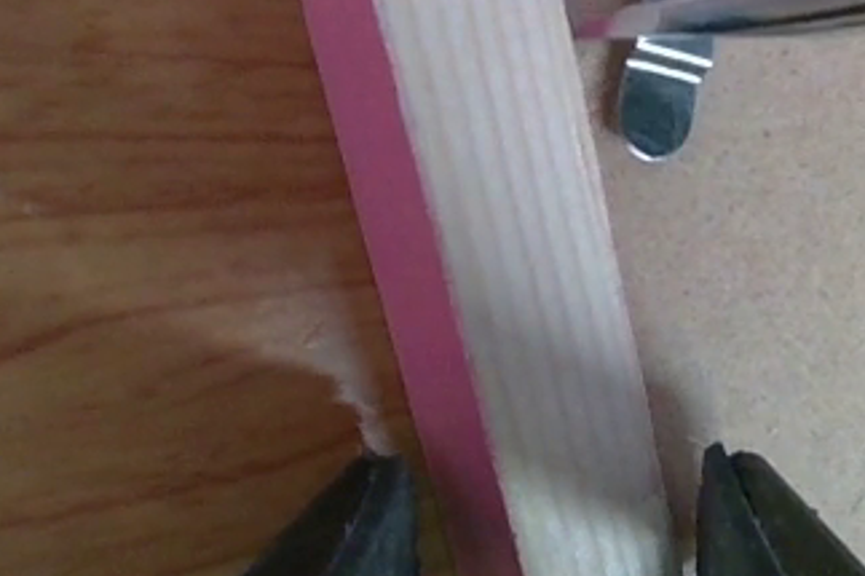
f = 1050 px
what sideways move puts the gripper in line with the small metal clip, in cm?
Right 0.9cm.
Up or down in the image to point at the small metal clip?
Up.
